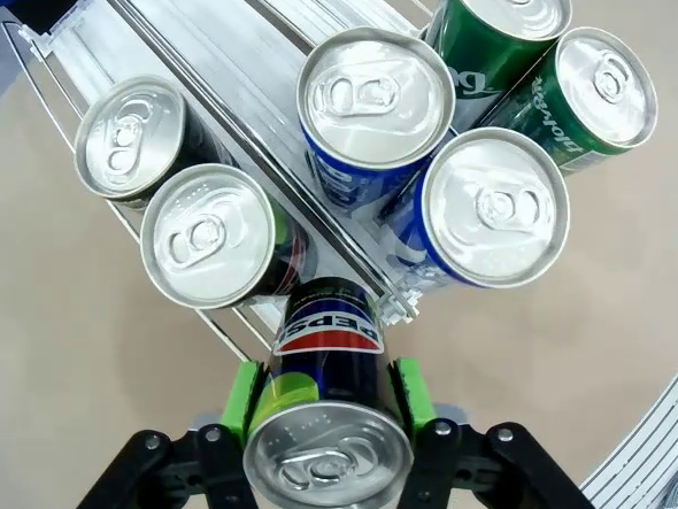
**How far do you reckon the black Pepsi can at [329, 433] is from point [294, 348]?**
about 34mm

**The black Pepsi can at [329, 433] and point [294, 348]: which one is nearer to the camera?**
the black Pepsi can at [329, 433]

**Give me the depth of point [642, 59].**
about 271mm

